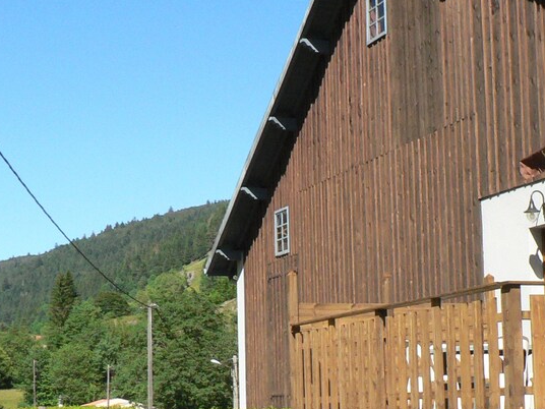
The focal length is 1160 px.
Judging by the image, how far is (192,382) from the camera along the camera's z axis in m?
77.4

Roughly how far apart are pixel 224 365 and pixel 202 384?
3.82m

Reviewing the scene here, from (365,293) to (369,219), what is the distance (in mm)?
1113

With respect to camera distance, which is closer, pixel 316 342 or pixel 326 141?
pixel 316 342

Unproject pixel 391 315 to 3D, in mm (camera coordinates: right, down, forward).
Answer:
(1107, 1031, 10629)

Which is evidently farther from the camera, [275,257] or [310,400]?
[275,257]

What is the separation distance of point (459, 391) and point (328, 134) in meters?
9.51

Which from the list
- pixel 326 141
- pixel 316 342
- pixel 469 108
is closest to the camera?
pixel 316 342

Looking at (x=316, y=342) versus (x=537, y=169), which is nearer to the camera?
(x=537, y=169)

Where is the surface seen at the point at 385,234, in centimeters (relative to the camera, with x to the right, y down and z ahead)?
(164, 43, 1666)

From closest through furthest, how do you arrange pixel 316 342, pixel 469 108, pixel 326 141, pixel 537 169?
pixel 537 169
pixel 316 342
pixel 469 108
pixel 326 141

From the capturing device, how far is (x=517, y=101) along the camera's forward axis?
1392 cm

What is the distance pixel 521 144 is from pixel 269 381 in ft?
24.5

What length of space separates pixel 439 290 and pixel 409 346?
5.10 m

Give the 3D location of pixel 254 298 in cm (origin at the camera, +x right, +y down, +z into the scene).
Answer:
(-32, 170, 2091)

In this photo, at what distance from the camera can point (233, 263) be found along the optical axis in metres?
22.1

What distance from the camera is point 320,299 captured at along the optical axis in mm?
18570

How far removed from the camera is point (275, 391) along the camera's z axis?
19231mm

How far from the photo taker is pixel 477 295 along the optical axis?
1445 cm

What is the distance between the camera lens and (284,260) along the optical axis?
20.0m

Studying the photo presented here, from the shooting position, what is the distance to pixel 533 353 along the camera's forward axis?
8.77m

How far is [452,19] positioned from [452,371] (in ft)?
23.6

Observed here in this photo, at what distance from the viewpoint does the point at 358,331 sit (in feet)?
36.8
